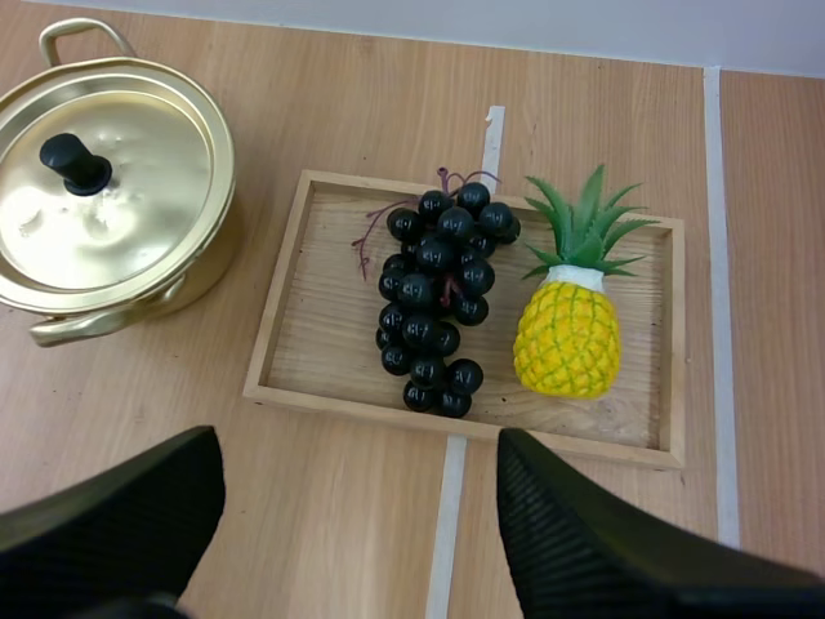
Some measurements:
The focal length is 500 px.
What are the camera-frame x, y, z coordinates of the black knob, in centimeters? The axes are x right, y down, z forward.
(-18.6, -8.0, 27.7)
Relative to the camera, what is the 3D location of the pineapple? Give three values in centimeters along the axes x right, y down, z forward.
(8.1, 1.5, 26.5)
